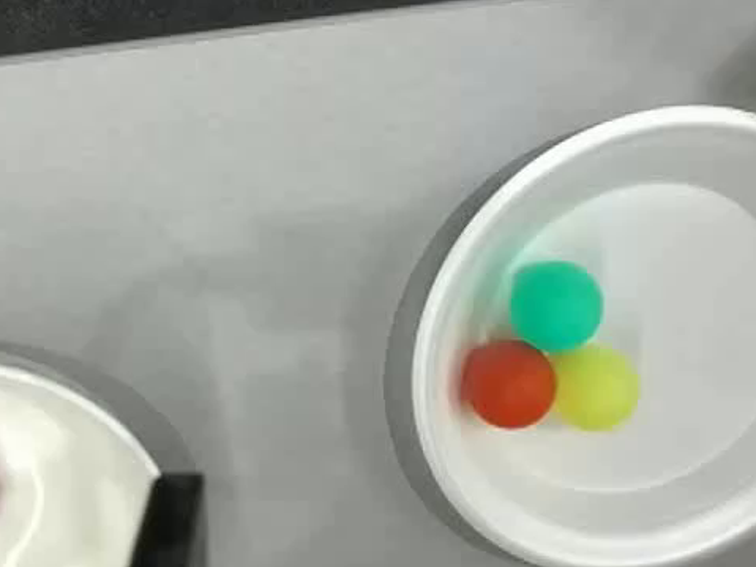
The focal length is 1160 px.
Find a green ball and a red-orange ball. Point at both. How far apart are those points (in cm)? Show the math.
Green ball: pixel (554, 292), depth: about 49.6 cm
Red-orange ball: pixel (505, 375), depth: about 49.1 cm
Gap in the image plane: about 4.1 cm
Depth gap = 49.6 - 49.1 = 0.5 cm
Straight-line distance = sqrt(gap in the image plane^2 + depth gap^2) = sqrt(4.1^2 + 0.5^2) = 4.1 cm
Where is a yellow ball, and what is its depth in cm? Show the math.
Pixel: (595, 375)
Edges: (594, 343), (598, 430)
Size in the image = sqrt((598 - 594)^2 + (430 - 343)^2) = 87 px
Physical size: about 3.9 cm
Depth = focal length * physical size / size in the image = 1160 * 3.9 / 87 = 52.0 cm
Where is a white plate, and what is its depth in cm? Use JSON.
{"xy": [695, 201], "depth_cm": 51.1}
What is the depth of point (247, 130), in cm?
47.5
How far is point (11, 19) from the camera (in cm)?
111.9
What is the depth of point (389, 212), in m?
0.498
